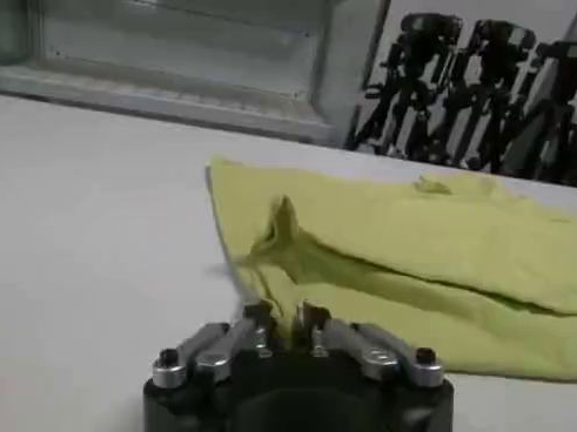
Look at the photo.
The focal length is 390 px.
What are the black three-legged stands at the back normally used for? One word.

Support

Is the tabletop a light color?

Yes, the tabletop is a light color.

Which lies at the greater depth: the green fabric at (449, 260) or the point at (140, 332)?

the green fabric at (449, 260)

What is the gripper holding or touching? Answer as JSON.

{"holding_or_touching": "yellow-green fabric"}

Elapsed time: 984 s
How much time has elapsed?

984 seconds

